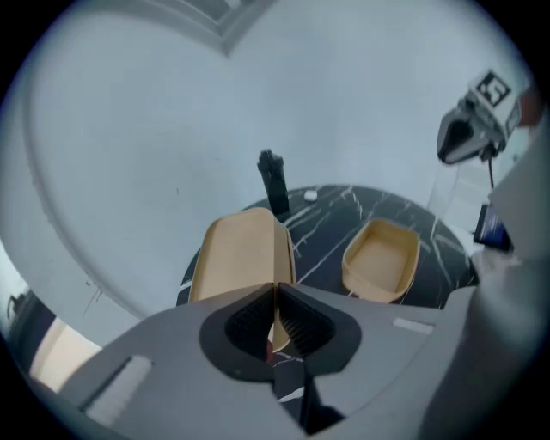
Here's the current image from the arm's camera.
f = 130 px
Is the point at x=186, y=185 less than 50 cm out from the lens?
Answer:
Yes
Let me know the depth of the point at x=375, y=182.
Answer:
Approx. 71.2 cm
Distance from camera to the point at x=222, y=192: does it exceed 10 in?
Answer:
Yes
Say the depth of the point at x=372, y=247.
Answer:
Approx. 24.9 cm
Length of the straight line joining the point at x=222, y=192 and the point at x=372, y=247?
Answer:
Approx. 54.9 cm
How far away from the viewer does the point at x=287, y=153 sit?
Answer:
Approx. 77.9 cm
